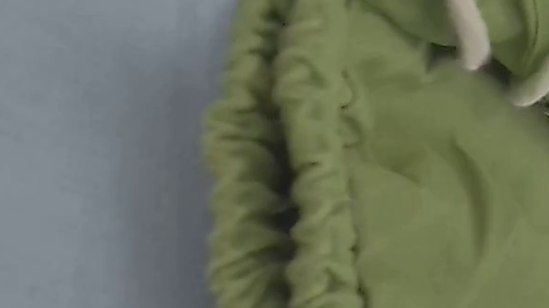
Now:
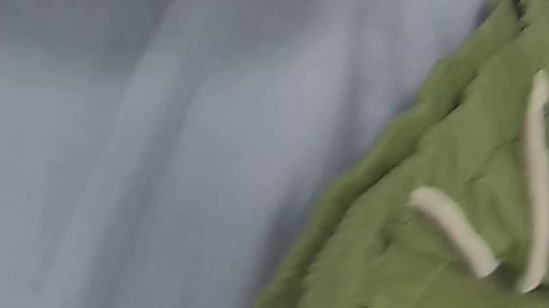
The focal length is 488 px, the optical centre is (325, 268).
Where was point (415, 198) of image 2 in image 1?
moved
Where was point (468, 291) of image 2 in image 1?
moved
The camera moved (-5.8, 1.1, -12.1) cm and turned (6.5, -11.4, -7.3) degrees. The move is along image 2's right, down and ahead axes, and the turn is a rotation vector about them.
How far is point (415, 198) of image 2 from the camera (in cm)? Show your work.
Match in image 1: it moved, so can't triangulate
Estimated depth: about 14.9 cm
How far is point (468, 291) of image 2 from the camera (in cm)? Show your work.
Match in image 1: it moved, so can't triangulate
Estimated depth: about 17.6 cm
